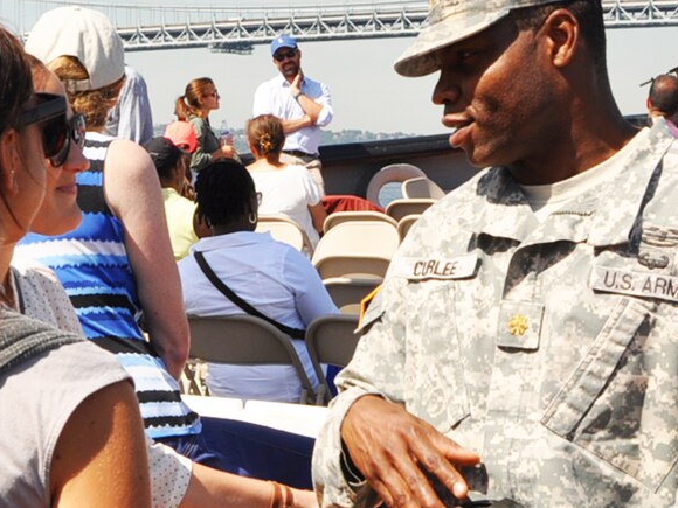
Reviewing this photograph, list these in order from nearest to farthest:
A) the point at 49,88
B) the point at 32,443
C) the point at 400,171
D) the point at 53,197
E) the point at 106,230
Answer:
the point at 32,443
the point at 49,88
the point at 53,197
the point at 106,230
the point at 400,171

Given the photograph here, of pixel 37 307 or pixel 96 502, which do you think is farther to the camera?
pixel 37 307

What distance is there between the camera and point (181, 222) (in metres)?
6.20

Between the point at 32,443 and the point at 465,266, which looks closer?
the point at 32,443

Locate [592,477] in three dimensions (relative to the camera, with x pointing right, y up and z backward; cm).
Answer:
(33, -29, -180)

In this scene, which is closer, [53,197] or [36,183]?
[36,183]

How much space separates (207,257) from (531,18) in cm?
312

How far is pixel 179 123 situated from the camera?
9.91 m

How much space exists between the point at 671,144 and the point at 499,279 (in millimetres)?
305

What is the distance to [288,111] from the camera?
10808 millimetres

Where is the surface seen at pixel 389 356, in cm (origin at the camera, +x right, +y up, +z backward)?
(8, -16, -207)

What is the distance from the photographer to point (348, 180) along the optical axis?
1304cm

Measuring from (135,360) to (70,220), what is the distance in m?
0.79

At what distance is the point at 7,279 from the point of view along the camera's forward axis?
6.49 ft

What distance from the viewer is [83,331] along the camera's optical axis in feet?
9.81

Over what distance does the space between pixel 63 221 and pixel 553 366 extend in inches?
34.8

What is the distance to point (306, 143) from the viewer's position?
10.7 metres

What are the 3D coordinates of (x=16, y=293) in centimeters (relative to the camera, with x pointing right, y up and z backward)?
(-48, -6, -200)

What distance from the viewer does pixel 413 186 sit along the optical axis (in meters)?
11.2

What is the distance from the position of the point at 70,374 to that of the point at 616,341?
2.44 feet

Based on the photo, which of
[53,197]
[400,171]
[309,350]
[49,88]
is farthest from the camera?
[400,171]

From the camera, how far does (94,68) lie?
10.5 ft

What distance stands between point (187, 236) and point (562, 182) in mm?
4387
